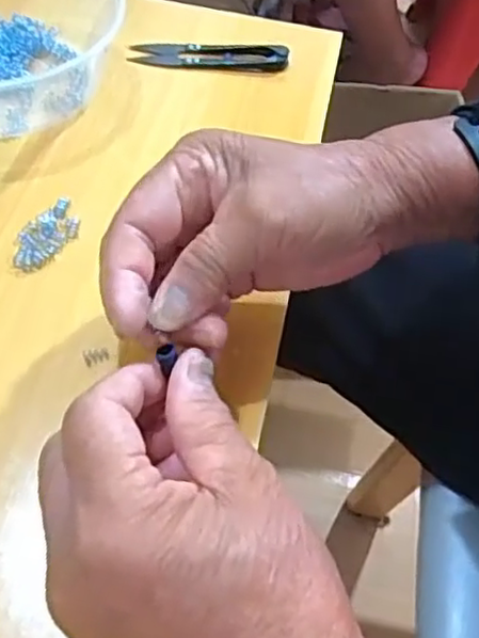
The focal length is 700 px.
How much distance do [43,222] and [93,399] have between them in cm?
14.6

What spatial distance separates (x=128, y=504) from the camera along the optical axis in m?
0.214

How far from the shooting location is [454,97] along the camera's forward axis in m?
0.836

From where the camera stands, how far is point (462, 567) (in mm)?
411

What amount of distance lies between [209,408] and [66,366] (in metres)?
0.093

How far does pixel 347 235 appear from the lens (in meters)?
0.274

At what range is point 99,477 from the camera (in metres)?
0.220

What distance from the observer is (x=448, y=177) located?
0.899 feet

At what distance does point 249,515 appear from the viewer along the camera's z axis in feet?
0.731

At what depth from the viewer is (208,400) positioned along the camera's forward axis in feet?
0.844

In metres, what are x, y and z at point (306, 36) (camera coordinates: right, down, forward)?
(0.048, -0.201, 0.469)

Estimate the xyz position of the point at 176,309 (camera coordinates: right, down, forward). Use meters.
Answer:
(-0.023, -0.005, 0.261)

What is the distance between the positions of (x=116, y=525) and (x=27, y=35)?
337mm

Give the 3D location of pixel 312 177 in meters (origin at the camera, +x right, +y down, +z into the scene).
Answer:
(0.028, -0.055, 0.261)

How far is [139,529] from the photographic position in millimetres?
211
